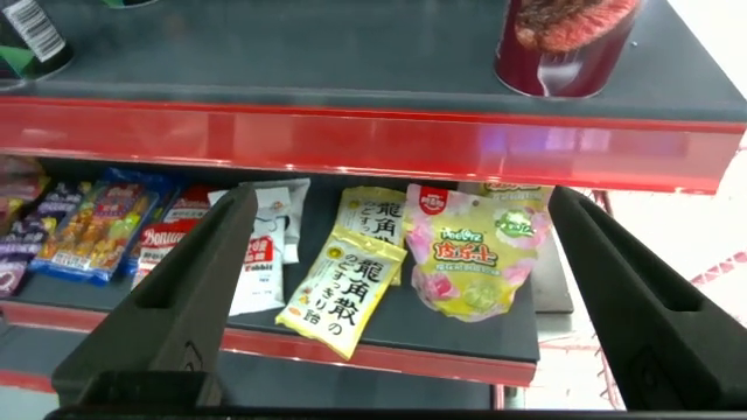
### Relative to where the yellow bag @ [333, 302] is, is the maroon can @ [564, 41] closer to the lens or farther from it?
Closer

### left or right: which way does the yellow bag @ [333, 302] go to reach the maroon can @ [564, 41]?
Right

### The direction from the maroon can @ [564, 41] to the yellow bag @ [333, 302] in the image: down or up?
Down

